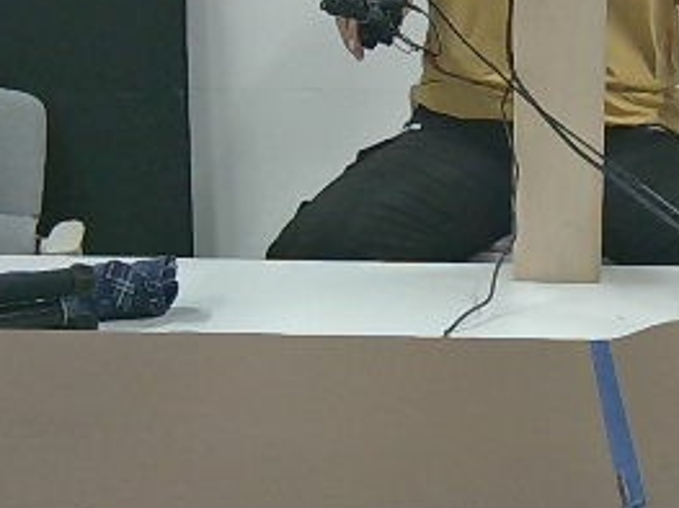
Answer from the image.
the point at (249, 58) depth estimate (feet) = 8
the point at (553, 413) depth estimate (feet) = 2
the point at (282, 171) depth estimate (feet) = 9
the point at (6, 104) depth estimate (feet) = 8
the point at (305, 135) depth estimate (feet) = 8
the point at (538, 413) depth estimate (feet) = 2
